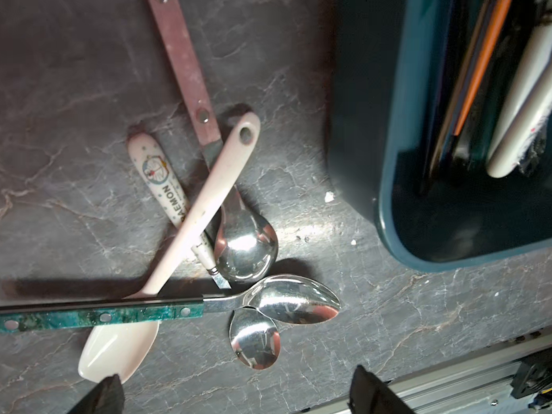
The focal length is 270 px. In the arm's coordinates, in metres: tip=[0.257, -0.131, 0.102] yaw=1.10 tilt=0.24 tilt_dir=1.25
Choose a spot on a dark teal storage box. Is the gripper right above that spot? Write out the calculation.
Dark teal storage box: at (384, 206)
Spot straight below the gripper: (208, 265)
Offset right in the image ~ 0.065 m
Offset up in the image ~ 0.050 m
Image right, in the arm's axes = (cos(yaw), sin(yaw)) = (cos(1.10), sin(1.10)) = (0.454, 0.891)
Image up, in the arm's axes = (-sin(yaw), cos(yaw)) = (-0.891, 0.454)
Move = offset right * image right + offset up * image up = 0.065 * (0.454, 0.891) + 0.050 * (-0.891, 0.454) = (-0.015, 0.081) m
Target = tip + move = (0.257, -0.131) + (-0.015, 0.081) = (0.242, -0.050) m
Length of the move = sqrt((-0.015)**2 + 0.081**2) = 0.082 m
Lined up (within 0.02 m)? 0.082 >= 0.02, so no
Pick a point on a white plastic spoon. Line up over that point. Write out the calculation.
White plastic spoon: at (202, 213)
Spot straight below the gripper: (208, 265)
Offset right in the image ~ -0.003 m
Offset up in the image ~ 0.035 m
Image right, in the arm's axes = (cos(yaw), sin(yaw)) = (cos(1.10), sin(1.10)) = (0.454, 0.891)
Image up, in the arm's axes = (-sin(yaw), cos(yaw)) = (-0.891, 0.454)
Move = offset right * image right + offset up * image up = -0.003 * (0.454, 0.891) + 0.035 * (-0.891, 0.454) = (-0.033, 0.013) m
Target = tip + move = (0.257, -0.131) + (-0.033, 0.013) = (0.224, -0.118) m
Length of the move = sqrt((-0.033)**2 + 0.013**2) = 0.035 m
Lined up before the move (within 0.02 m)? 0.035 >= 0.02, so no
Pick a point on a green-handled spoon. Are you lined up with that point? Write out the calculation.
Green-handled spoon: at (108, 315)
Spot straight below the gripper: (208, 265)
Offset right in the image ~ -0.061 m
Offset up in the image ~ -0.020 m
Image right, in the arm's axes = (cos(yaw), sin(yaw)) = (cos(1.10), sin(1.10)) = (0.454, 0.891)
Image up, in the arm's axes = (-sin(yaw), cos(yaw)) = (-0.891, 0.454)
Move = offset right * image right + offset up * image up = -0.061 * (0.454, 0.891) + (-0.020) * (-0.891, 0.454) = (-0.010, -0.063) m
Target = tip + move = (0.257, -0.131) + (-0.010, -0.063) = (0.247, -0.194) m
Length of the move = sqrt((-0.010)**2 + (-0.063)**2) = 0.064 m
Lined up (within 0.02 m)? 0.064 >= 0.02, so no
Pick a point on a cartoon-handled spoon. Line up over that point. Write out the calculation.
Cartoon-handled spoon: at (156, 174)
Spot straight below the gripper: (208, 265)
Offset right in the image ~ -0.024 m
Offset up in the image ~ 0.055 m
Image right, in the arm's axes = (cos(yaw), sin(yaw)) = (cos(1.10), sin(1.10)) = (0.454, 0.891)
Image up, in the arm's axes = (-sin(yaw), cos(yaw)) = (-0.891, 0.454)
Move = offset right * image right + offset up * image up = -0.024 * (0.454, 0.891) + 0.055 * (-0.891, 0.454) = (-0.060, 0.004) m
Target = tip + move = (0.257, -0.131) + (-0.060, 0.004) = (0.197, -0.127) m
Length of the move = sqrt((-0.060)**2 + 0.004**2) = 0.060 m
Lined up before the move (within 0.02 m)? 0.060 >= 0.02, so no
